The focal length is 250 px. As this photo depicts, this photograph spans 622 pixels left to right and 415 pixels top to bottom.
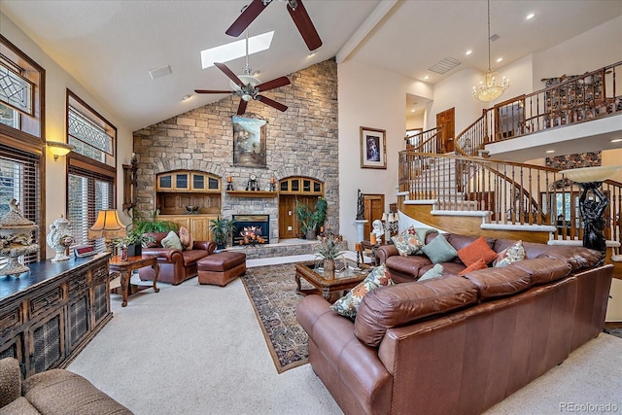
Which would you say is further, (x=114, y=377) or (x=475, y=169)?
(x=475, y=169)

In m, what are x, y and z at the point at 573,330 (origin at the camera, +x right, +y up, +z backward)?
(2.18, -1.02, -2.08)

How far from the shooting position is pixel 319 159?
7.39 meters

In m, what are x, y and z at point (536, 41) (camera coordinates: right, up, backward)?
(6.02, 4.43, -6.67)

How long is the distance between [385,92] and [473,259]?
21.6ft

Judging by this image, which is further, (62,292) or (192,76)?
(192,76)

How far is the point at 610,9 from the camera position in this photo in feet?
18.7

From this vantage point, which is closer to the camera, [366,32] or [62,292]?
[62,292]

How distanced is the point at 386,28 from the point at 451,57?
263 cm

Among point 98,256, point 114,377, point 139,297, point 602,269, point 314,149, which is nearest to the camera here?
point 114,377

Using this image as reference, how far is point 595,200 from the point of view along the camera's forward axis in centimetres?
267

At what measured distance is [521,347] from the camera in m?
1.63

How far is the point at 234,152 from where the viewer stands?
654 centimetres

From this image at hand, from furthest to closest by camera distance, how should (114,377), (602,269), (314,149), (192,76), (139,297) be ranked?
(314,149) > (192,76) > (139,297) > (602,269) > (114,377)

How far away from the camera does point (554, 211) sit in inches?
145

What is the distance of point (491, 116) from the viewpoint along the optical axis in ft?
22.5

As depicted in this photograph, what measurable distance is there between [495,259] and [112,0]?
4971 millimetres

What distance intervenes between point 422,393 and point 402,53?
8.31 m

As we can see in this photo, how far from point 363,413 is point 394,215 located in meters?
3.76

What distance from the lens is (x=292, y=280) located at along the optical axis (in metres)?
4.29

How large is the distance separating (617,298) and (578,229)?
1308 mm

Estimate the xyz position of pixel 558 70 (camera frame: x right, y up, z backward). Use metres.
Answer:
(6.86, 3.80, -6.94)

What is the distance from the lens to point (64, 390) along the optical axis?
1.02 m
